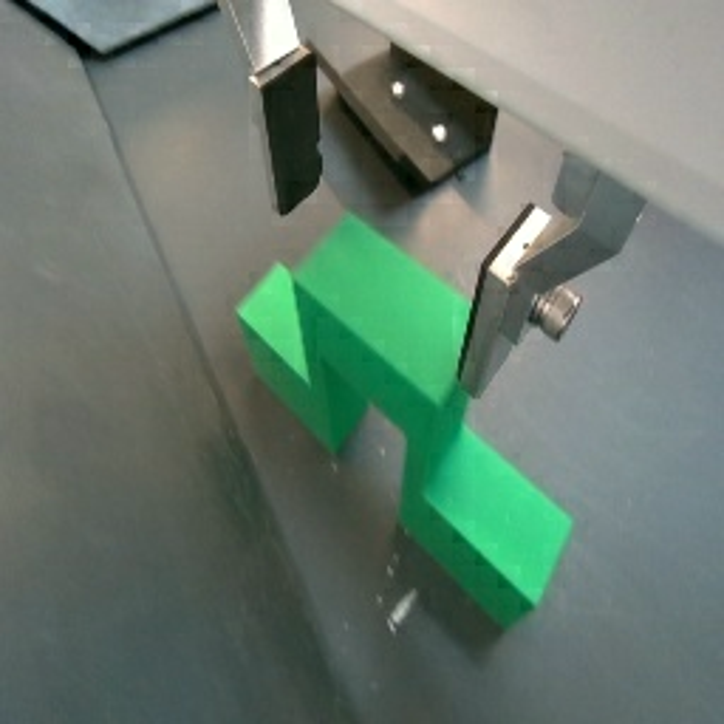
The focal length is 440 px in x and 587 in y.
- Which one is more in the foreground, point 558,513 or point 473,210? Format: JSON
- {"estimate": "point 558,513"}
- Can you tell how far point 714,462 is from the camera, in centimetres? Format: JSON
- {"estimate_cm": 22.1}
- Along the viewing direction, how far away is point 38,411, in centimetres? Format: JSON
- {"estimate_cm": 17.0}
